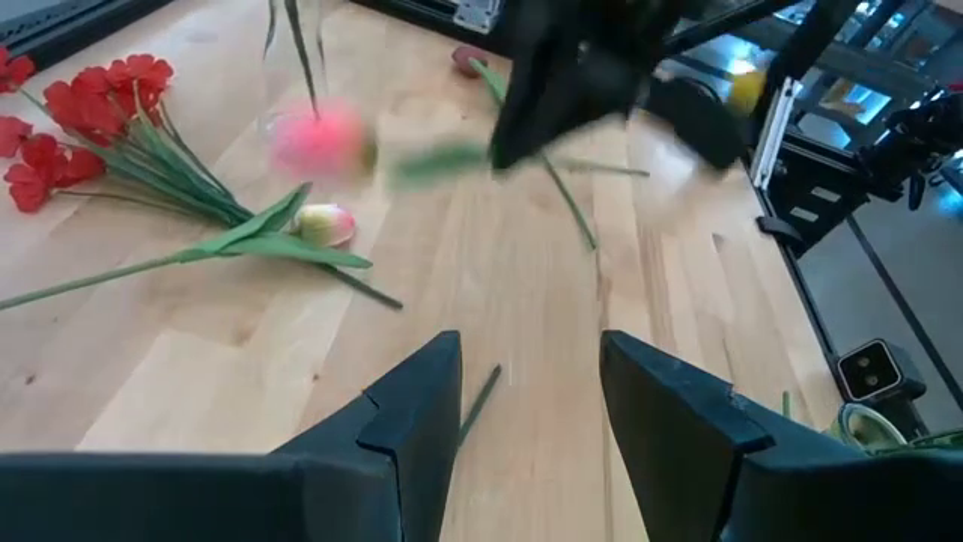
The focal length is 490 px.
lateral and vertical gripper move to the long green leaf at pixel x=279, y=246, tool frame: 147 mm left / 36 mm down.
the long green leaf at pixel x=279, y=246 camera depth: 321 mm.
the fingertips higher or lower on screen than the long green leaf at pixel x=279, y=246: Lower.
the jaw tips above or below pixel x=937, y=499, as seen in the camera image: Above.
